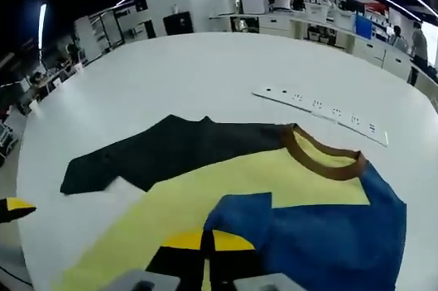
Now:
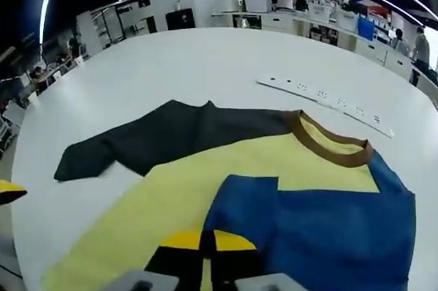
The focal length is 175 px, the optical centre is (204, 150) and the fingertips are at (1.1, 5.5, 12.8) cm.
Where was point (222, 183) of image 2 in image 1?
[218, 202]
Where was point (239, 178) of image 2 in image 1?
[235, 197]
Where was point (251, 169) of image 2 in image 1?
[246, 184]
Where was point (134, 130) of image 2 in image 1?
[135, 145]
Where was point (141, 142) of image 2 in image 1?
[143, 158]
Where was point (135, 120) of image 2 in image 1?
[136, 135]
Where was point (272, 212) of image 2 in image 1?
[267, 226]
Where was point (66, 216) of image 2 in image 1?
[74, 228]
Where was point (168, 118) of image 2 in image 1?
[167, 134]
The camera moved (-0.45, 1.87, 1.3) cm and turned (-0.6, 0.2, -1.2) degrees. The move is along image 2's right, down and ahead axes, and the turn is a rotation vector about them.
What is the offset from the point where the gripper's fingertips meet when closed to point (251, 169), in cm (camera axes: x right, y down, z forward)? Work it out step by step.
Same point in image 1: (246, 184)
Lens distortion: too large to triangulate
Depth ≈ 18.1 cm
Right of the camera = (x - centre x) · depth / focal length = (251 - 204) · 18.1 / 175 = 4.9 cm
Down from the camera = (y - centre y) · depth / focal length = (169 - 150) · 18.1 / 175 = 2.0 cm
From the fingertips = (right, down, depth) - fingertips = (4.9, 2.0, 18.1) - (1.1, 5.5, 12.8) = (3.8, -3.5, 5.3) cm
Would the fingertips close on that exact spot? no
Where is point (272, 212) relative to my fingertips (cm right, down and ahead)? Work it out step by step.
Same point in image 1: (267, 226)
Lens distortion: too large to triangulate
Depth ≈ 13.6 cm
Right of the camera ≈ 5.9 cm
Down from the camera ≈ 5.4 cm
From the fingertips = (right, down, depth) - fingertips = (5.9, 5.4, 13.6) - (1.1, 5.5, 12.8) = (4.8, -0.1, 0.8) cm
Would the fingertips close on that exact spot? maybe
